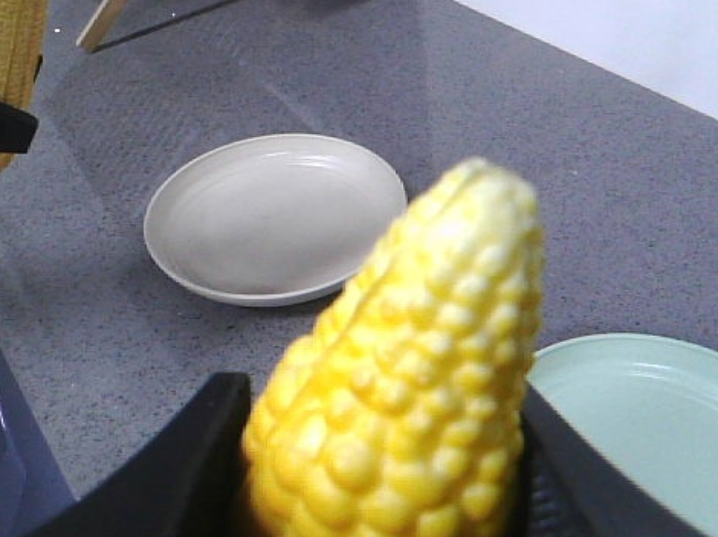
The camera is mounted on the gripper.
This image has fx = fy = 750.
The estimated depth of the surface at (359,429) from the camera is 84 millimetres.
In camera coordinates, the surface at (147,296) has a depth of 573 millimetres.
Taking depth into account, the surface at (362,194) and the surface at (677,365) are 279 millimetres apart.
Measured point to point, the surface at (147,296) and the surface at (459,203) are 516 millimetres apart.
